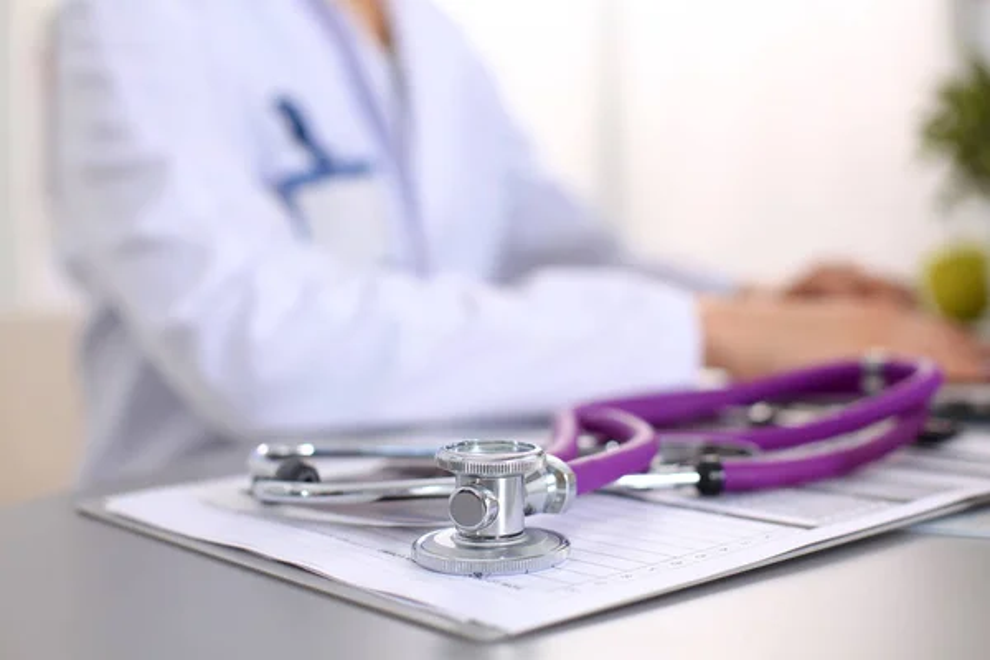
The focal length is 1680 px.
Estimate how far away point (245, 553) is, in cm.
54.8
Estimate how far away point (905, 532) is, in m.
0.565
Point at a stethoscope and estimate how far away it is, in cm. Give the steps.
Location: (626, 456)
Edge pixels: (259, 500), (928, 406)
Span in the image = √((928 - 259)² + (500 - 406)²) = 676 px
True span ≈ 24.4 cm
Depth = focal length × true span / span in the image = 1680 × 24.4 / 676 = 60.6 cm
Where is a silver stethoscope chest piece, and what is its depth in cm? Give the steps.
Location: (497, 512)
Edge pixels: (451, 573), (542, 449)
Span in the image = √((542 - 451)² + (573 - 449)²) = 154 px
True span ≈ 4.7 cm
Depth = focal length × true span / span in the image = 1680 × 4.7 / 154 = 51.3 cm
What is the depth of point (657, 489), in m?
0.615
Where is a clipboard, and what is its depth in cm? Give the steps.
Location: (447, 621)
Edge pixels: (78, 509), (989, 495)
Span in the image = √((989 - 78)² + (509 - 495)²) = 911 px
True span ≈ 26.8 cm
Depth = focal length × true span / span in the image = 1680 × 26.8 / 911 = 49.4 cm
